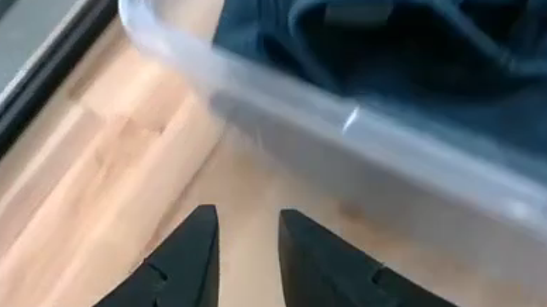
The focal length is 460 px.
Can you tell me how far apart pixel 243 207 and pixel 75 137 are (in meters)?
0.139

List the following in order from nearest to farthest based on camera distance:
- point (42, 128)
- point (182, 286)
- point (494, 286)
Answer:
point (182, 286) → point (494, 286) → point (42, 128)

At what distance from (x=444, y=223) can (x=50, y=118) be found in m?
0.286

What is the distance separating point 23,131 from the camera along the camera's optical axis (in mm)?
330

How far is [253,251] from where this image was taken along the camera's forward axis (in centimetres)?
28.9

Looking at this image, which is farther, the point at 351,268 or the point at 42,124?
the point at 42,124

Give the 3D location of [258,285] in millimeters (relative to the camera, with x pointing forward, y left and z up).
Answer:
(281, 10, -80)

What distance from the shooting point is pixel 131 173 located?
313 mm

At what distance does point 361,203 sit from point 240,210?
7.7 cm

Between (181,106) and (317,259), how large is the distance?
0.269m

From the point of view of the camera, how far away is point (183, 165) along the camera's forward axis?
0.313 m

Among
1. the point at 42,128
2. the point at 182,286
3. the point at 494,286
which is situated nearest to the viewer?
the point at 182,286

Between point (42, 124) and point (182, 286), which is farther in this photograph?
point (42, 124)

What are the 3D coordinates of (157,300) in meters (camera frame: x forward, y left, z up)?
(0.062, 0.016, -0.020)

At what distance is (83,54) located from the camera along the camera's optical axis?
0.354 m

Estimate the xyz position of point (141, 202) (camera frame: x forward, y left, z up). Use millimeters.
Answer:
(305, 91, -33)

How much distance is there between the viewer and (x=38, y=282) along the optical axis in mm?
286

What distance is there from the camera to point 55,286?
284 mm

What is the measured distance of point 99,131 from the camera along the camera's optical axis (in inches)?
12.88

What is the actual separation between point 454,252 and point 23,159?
30.0cm

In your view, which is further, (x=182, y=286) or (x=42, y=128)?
(x=42, y=128)

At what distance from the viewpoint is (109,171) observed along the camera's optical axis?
12.38 inches

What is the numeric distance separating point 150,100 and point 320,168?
0.135m
